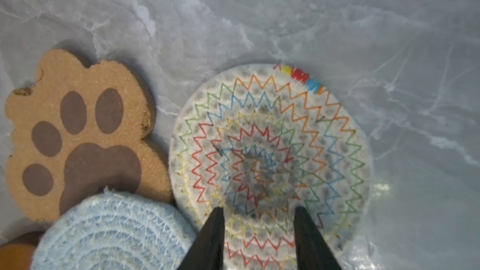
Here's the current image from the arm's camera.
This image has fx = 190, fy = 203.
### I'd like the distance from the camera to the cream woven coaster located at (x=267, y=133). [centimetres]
Close to 10.1 centimetres.

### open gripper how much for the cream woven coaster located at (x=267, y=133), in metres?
roughly 0.100 metres

